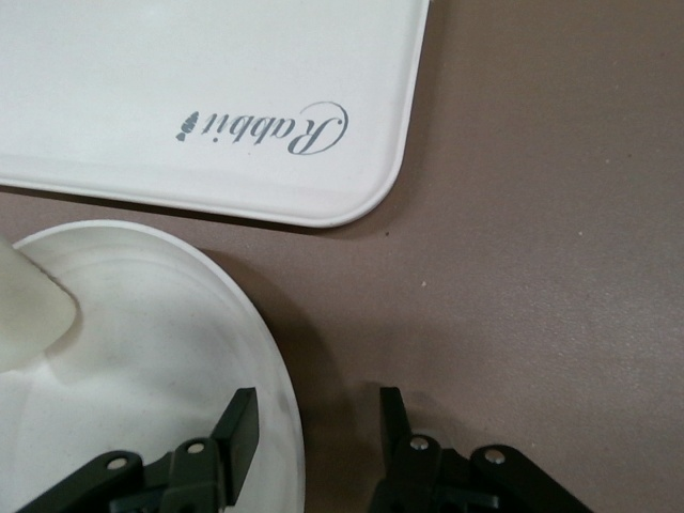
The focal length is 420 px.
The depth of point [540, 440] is 5.8 inches.
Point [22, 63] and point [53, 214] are 3.9 inches apart.
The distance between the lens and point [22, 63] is 9.5 inches.
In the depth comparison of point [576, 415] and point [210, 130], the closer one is point [576, 415].
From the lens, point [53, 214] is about 8.6 inches away.
